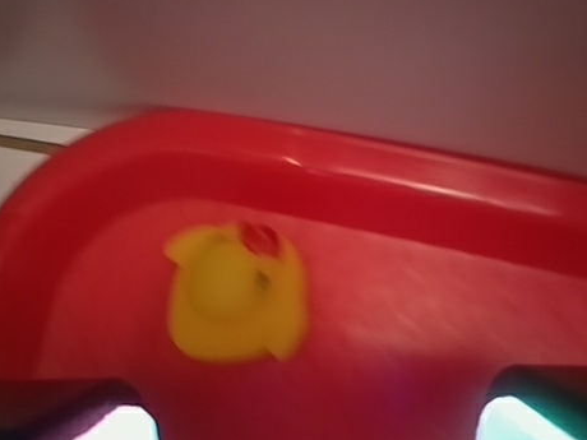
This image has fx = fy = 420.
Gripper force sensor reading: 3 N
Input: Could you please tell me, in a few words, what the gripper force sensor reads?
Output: 3 N
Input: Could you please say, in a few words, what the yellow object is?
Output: A toy duck
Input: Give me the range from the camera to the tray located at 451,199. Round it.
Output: 11 centimeters.
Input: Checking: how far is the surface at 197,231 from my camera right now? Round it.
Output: 12 centimeters.
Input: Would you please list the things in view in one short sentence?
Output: A toy duck lies in a red tray next to a pale wall-like surface, with the gripper's dark finger tips at the bottom edge.
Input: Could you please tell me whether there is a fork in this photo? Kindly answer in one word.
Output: No
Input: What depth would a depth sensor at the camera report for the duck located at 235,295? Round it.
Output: 11 centimeters.
